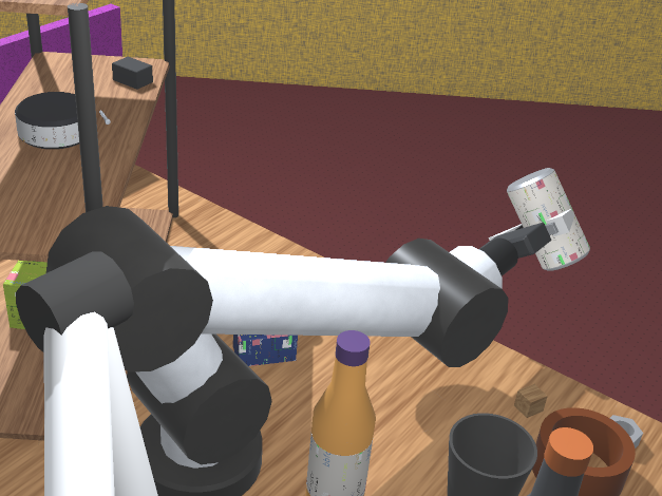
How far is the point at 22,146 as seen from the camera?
1.017m

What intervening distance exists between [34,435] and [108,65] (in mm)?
504

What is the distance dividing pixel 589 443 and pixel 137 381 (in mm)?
466

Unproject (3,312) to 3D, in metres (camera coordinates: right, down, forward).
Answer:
(-0.420, 0.083, 1.152)

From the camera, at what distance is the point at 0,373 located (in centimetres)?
106.2

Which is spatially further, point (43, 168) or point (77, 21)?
point (43, 168)

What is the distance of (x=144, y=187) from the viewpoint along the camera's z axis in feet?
4.746

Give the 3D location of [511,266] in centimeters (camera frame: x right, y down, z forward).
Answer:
(21.9, 2.2, 111.4)

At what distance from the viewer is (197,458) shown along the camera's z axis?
888mm

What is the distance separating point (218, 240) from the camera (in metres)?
1.341

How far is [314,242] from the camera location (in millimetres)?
2935

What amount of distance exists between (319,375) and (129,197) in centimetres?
48.6

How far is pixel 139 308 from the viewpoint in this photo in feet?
2.425

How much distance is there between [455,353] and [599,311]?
186.8cm

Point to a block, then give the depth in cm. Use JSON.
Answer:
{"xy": [530, 400], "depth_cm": 107.4}

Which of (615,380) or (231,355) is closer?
(231,355)

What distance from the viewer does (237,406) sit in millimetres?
887

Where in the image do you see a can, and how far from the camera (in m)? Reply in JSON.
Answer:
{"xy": [48, 120], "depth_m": 0.998}
